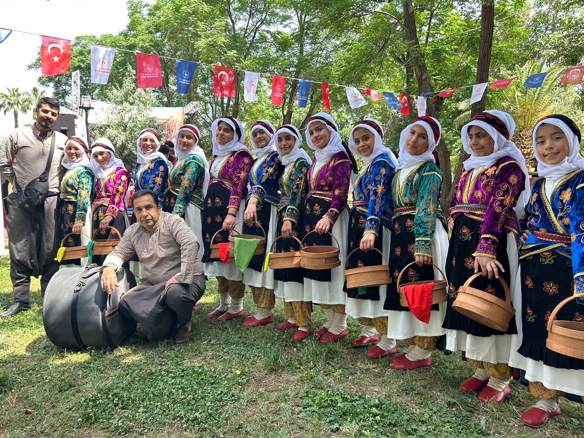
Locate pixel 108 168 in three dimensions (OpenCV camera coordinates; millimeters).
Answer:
(-2220, -609, 5090)

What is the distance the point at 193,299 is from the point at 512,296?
2.58 m

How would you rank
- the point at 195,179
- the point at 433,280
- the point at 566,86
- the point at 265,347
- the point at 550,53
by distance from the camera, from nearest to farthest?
1. the point at 433,280
2. the point at 265,347
3. the point at 195,179
4. the point at 550,53
5. the point at 566,86

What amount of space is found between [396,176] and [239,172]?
178 centimetres

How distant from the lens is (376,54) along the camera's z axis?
37.6ft

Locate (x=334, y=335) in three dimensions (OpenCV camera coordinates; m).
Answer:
(0.41, 1.14, 4.13)

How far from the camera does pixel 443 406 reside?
113 inches

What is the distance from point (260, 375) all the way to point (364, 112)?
49.4 ft

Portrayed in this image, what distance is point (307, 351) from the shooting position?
12.1ft

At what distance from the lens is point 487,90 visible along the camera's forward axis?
1005cm

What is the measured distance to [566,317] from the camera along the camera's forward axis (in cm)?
256

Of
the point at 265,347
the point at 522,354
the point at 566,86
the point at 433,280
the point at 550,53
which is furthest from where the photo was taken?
the point at 566,86

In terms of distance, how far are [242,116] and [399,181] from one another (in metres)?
17.9

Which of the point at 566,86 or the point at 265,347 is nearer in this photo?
the point at 265,347

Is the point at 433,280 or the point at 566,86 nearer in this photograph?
the point at 433,280

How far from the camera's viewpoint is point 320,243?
3929 millimetres

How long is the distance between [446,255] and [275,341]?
178 cm

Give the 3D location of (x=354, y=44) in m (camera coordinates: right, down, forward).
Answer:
(1.73, -4.79, 11.69)

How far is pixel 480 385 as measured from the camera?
3.15 metres

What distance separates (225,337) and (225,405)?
1277 millimetres

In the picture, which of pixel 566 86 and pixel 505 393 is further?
pixel 566 86

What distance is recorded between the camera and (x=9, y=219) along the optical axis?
4928 millimetres

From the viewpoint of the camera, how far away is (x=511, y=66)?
47.3ft
